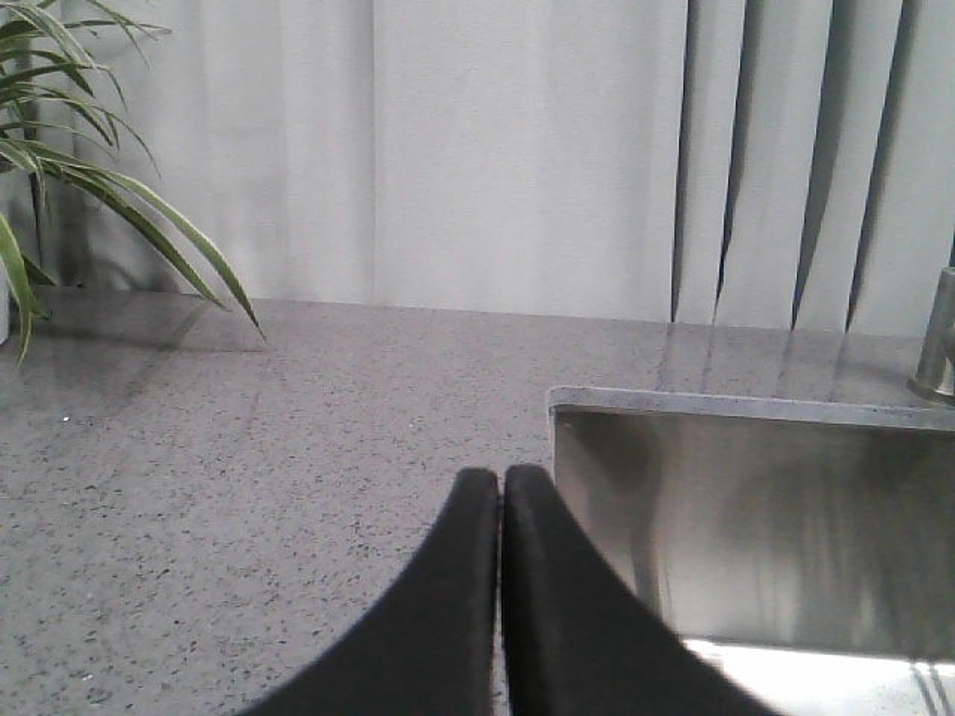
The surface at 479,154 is 14.5 cm above the work surface.
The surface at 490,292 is 1.8 cm above the work surface.
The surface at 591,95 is 19.9 cm above the work surface.
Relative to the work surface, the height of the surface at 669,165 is 14.3 cm.
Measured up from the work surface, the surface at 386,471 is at 0.0 cm.
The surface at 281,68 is 20.8 cm above the work surface.
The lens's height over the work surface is 20.0 cm.
